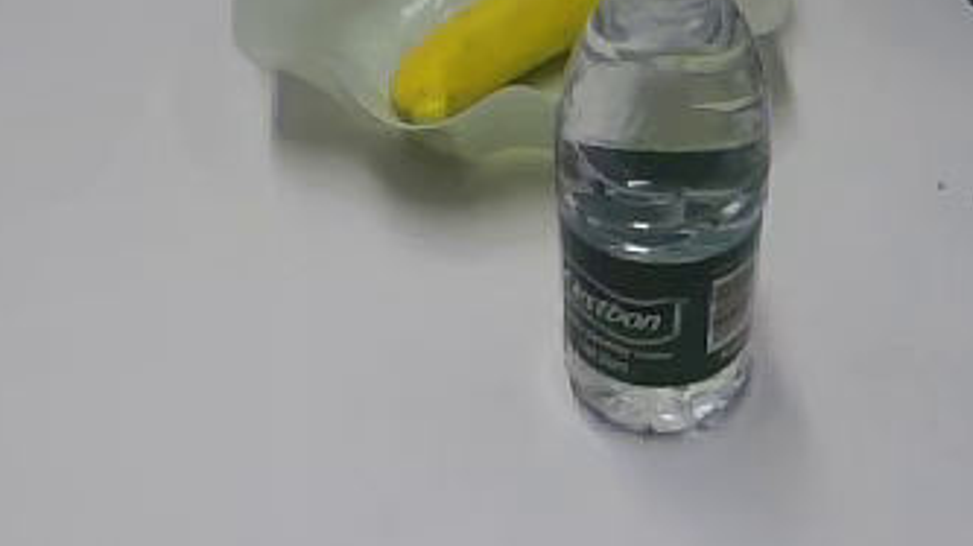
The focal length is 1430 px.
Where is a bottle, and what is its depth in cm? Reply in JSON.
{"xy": [664, 124], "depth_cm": 35.6}
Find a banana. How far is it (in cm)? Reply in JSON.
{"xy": [533, 16], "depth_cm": 53.9}
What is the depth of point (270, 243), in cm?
51.0
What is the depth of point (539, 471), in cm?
43.4
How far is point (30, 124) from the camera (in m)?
0.564
